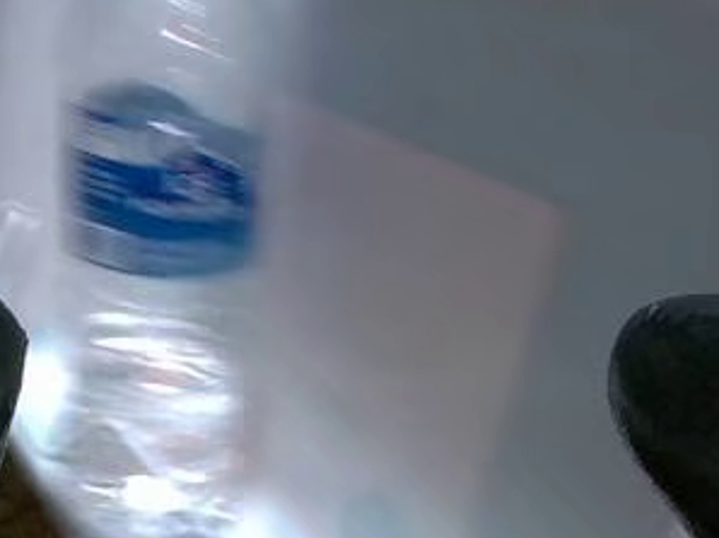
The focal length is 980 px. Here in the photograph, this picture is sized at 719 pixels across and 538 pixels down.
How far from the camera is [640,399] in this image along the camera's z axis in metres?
0.102

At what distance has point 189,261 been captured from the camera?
0.869 feet

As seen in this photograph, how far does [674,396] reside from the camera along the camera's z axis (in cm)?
9.6

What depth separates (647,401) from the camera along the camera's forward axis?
0.100 metres

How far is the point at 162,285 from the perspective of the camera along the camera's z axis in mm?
274

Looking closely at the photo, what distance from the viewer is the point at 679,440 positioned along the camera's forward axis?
0.314ft

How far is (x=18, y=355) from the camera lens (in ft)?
0.325

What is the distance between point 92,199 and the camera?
0.264 metres

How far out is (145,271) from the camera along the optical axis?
26.5 cm
